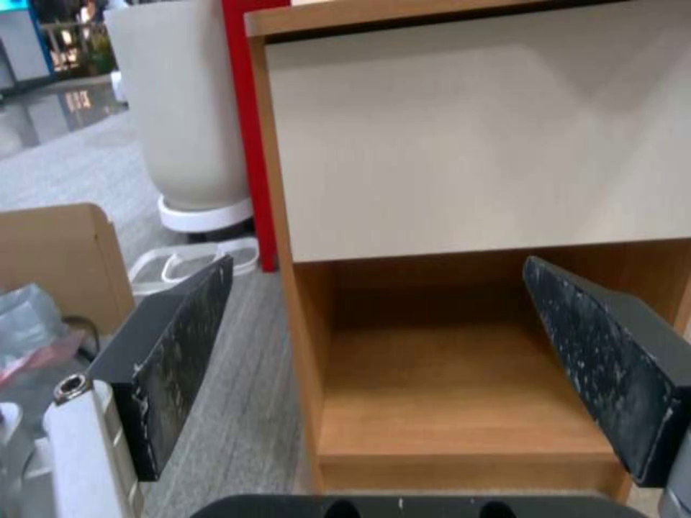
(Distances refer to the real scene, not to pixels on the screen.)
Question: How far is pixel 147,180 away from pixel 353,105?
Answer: roughly 1.61 meters

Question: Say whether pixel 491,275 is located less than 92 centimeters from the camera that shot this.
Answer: Yes.

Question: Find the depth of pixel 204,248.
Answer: Approximately 0.96 meters.

